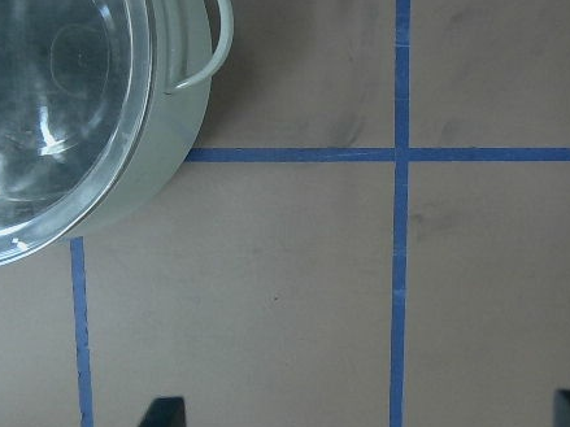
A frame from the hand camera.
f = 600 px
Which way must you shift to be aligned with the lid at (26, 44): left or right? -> Left.
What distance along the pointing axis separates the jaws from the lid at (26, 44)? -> 231 millimetres.
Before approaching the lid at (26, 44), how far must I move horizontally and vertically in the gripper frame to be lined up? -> Left 198 millimetres; up 126 millimetres.
